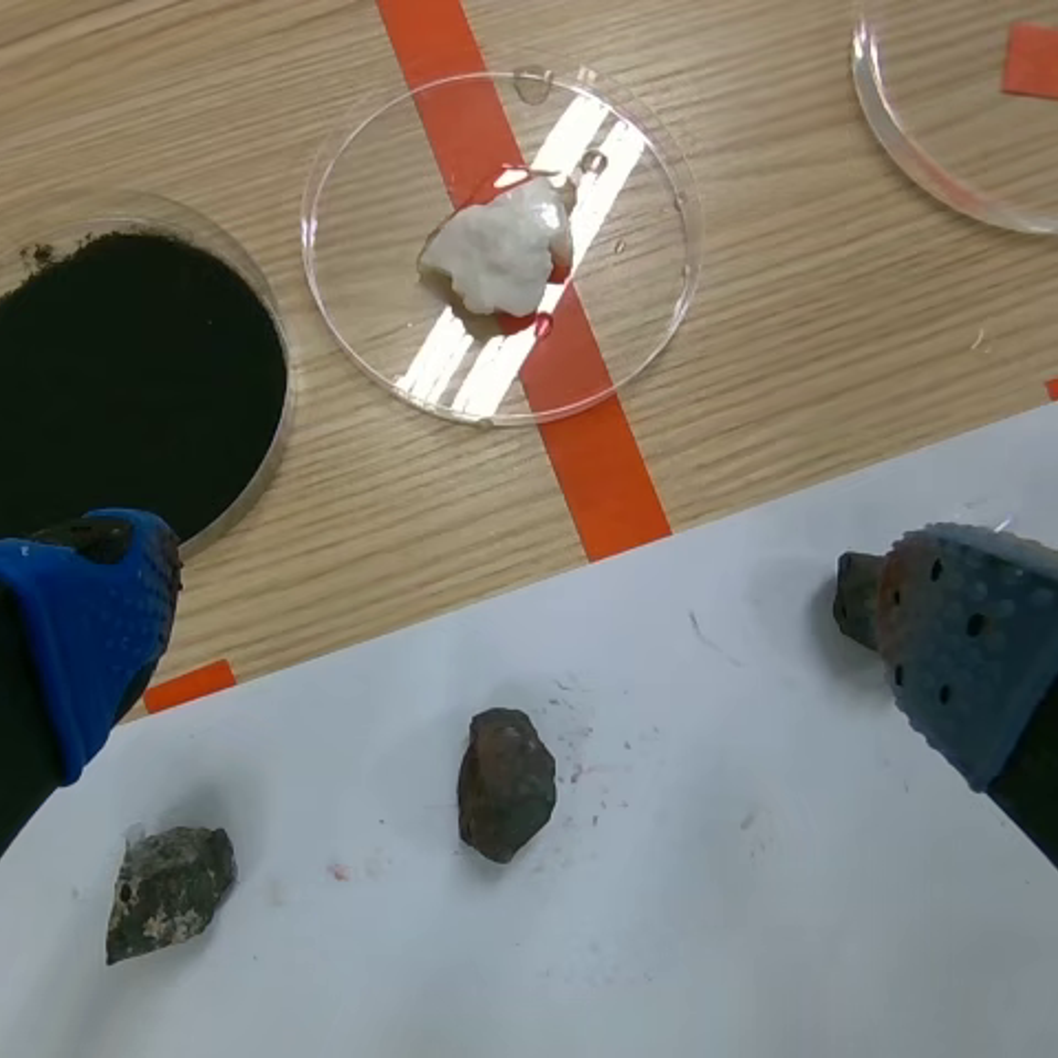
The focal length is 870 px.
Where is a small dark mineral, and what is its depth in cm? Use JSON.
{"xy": [508, 765], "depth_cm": 16.4}
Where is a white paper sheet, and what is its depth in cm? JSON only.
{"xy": [763, 876], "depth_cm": 18.1}
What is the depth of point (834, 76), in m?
0.212
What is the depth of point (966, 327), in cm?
20.2
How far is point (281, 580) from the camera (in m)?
0.190
